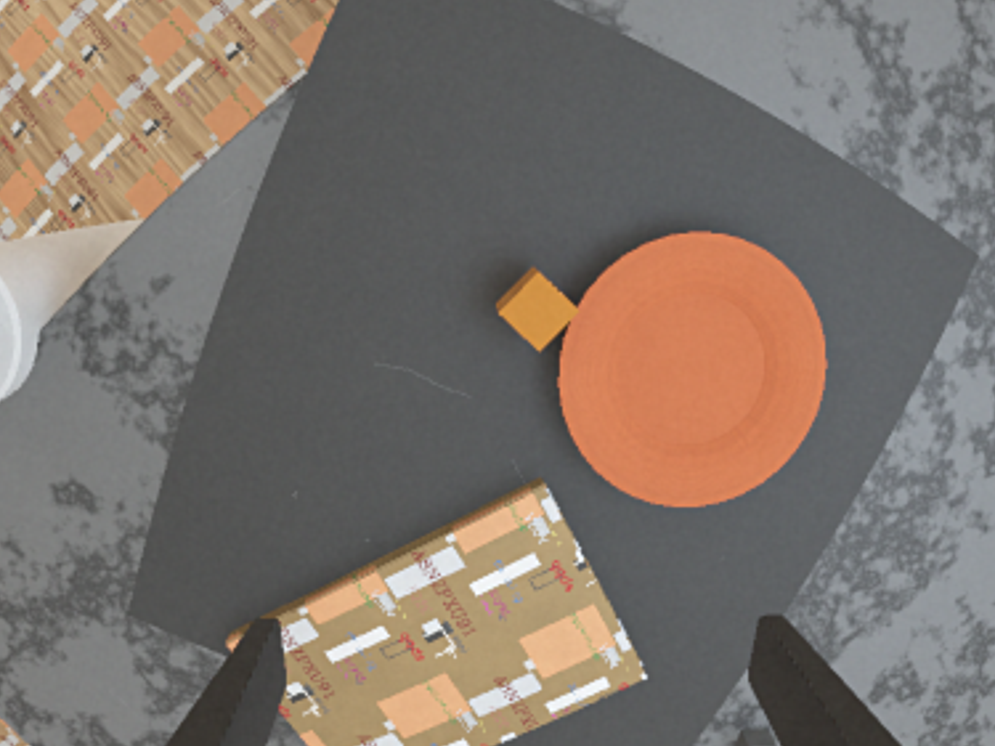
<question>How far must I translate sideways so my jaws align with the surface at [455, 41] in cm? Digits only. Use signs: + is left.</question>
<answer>+1.6</answer>
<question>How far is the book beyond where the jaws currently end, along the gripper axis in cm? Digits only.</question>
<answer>25.2</answer>
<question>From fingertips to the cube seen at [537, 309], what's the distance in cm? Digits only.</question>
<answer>23.7</answer>
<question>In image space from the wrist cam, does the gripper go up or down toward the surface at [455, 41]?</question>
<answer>up</answer>
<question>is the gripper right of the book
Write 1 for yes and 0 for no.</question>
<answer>1</answer>
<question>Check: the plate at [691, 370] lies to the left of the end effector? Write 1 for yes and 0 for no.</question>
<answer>0</answer>
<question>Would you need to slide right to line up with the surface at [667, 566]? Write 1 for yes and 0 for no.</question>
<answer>1</answer>
